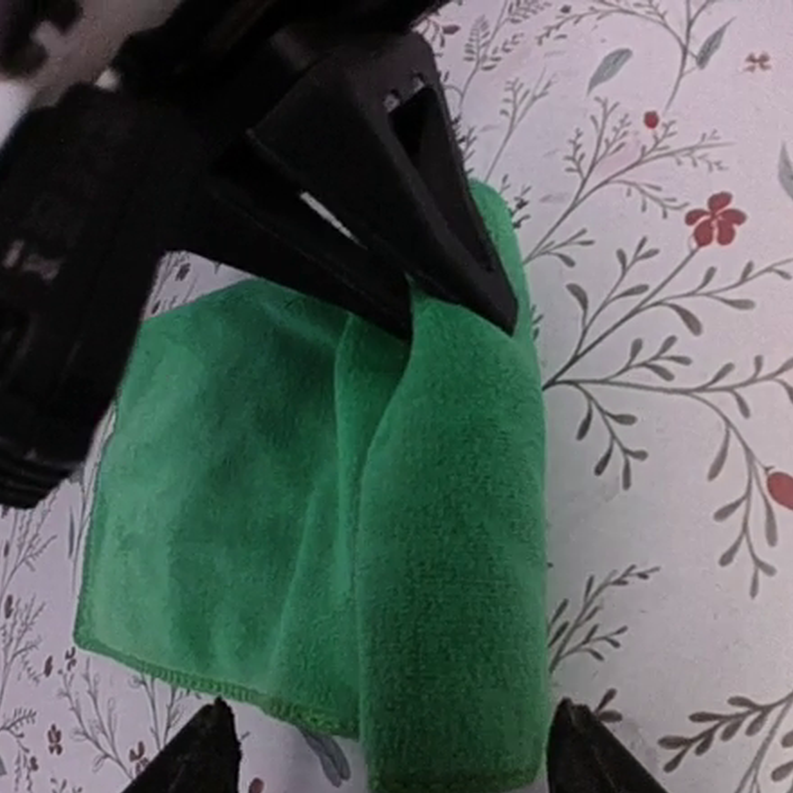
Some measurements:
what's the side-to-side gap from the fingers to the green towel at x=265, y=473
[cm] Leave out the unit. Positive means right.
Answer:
-4.2
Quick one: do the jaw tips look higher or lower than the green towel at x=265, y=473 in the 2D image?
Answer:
lower
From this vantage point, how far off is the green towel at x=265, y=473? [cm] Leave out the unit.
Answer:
19.9
